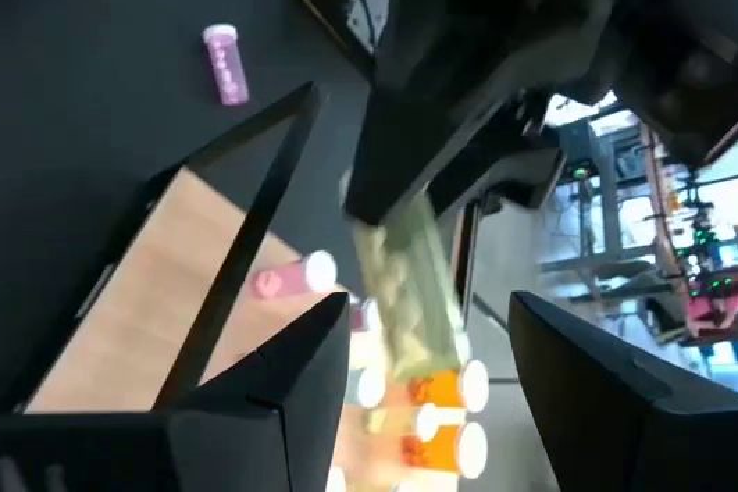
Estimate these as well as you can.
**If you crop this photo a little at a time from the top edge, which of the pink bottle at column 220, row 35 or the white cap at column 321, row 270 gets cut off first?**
the pink bottle

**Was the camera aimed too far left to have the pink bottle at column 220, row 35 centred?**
no

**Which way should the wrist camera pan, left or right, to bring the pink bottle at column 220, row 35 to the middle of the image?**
left

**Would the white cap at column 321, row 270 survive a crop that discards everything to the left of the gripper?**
no

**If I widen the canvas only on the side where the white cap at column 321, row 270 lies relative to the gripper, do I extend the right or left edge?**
left

